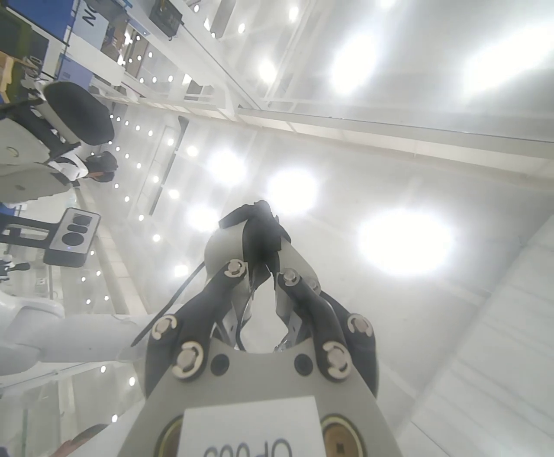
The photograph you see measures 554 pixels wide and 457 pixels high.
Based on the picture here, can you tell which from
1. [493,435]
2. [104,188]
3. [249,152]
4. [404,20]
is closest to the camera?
[493,435]

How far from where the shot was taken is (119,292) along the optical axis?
5140mm

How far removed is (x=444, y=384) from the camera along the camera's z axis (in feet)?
11.538

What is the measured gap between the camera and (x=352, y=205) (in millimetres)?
4055

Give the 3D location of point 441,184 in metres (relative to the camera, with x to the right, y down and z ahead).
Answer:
(3.119, -0.764, 3.443)

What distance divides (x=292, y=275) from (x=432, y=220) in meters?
4.505

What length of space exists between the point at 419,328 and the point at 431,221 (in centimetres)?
197.8

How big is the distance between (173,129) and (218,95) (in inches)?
70.67

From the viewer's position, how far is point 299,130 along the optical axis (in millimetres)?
4886

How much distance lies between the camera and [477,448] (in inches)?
109.09

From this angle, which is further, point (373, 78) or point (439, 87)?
point (373, 78)

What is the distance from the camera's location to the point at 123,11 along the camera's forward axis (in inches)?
153.75

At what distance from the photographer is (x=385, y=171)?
3855 millimetres

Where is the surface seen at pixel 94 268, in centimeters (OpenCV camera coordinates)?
(-487.2, 116.3, 545.8)

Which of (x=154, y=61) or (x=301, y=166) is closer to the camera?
(x=301, y=166)

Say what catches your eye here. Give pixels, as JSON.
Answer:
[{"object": "black zip tie", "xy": [174, 299]}]

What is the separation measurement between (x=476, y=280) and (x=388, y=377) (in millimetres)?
2357

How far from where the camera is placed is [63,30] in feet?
11.772
